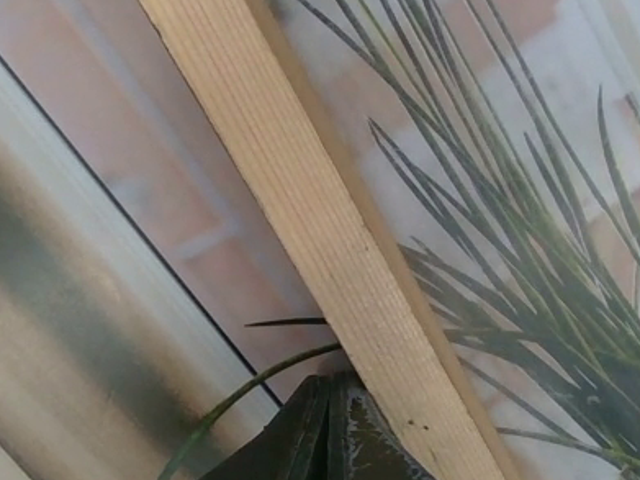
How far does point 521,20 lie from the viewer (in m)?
0.140

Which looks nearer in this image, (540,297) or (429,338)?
(429,338)

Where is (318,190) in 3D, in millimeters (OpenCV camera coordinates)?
(0, -8, 121)

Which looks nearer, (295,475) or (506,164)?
(295,475)

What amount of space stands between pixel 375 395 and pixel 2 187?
81mm

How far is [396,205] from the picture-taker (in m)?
0.146

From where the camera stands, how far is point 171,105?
5.43 inches

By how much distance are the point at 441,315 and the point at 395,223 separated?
0.075ft

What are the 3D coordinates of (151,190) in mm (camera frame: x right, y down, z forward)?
(-33, -9, 141)

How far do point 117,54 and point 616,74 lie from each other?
10.0cm

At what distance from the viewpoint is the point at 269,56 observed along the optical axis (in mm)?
117

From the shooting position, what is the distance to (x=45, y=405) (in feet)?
0.480

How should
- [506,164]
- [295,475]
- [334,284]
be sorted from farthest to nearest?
[506,164] > [334,284] > [295,475]

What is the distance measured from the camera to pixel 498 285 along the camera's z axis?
151 mm

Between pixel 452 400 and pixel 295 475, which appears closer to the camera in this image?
pixel 295 475

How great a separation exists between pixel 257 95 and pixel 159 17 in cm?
2.0

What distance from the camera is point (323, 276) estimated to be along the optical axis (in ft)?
0.407

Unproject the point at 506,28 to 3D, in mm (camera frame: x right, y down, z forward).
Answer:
(38, -42, 141)

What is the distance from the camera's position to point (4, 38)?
0.435 ft

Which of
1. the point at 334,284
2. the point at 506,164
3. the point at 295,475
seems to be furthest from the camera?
the point at 506,164

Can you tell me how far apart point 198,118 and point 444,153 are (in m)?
0.049

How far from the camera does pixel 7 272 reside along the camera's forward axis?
0.141 meters

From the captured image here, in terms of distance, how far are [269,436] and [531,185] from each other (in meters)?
0.079
